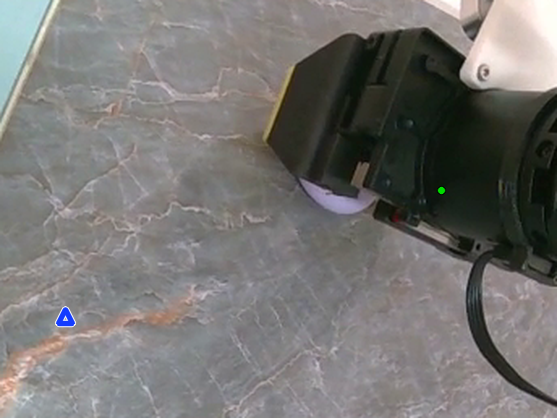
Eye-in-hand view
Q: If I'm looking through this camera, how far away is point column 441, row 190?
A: 23.5 centimetres from the camera.
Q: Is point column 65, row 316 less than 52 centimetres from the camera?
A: yes
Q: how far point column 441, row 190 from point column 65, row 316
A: approx 14.2 centimetres
